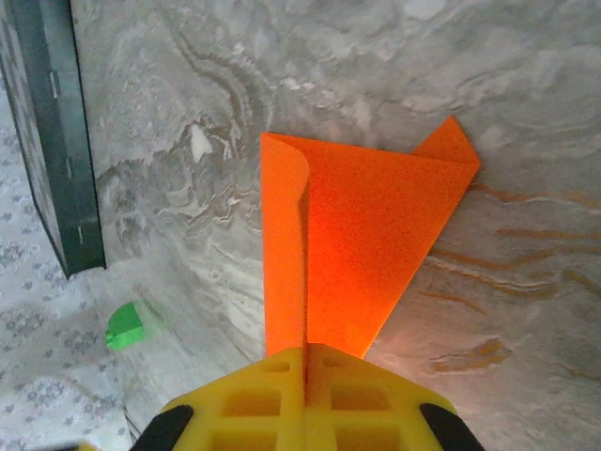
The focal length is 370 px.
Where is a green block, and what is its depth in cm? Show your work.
Pixel: (124, 333)
Opposite edges: (114, 313), (129, 345)
Apparent size = sqrt((129 - 114)^2 + (345 - 313)^2) = 35 px
True size: about 3.7 cm
Distance from the camera = focal length * true size / apparent size = 370 * 3.7 / 35 = 39.1 cm
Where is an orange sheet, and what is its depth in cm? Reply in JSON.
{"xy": [355, 216], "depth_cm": 10.6}
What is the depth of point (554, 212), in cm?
7.3
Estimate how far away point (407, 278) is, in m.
0.10
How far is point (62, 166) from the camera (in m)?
0.35
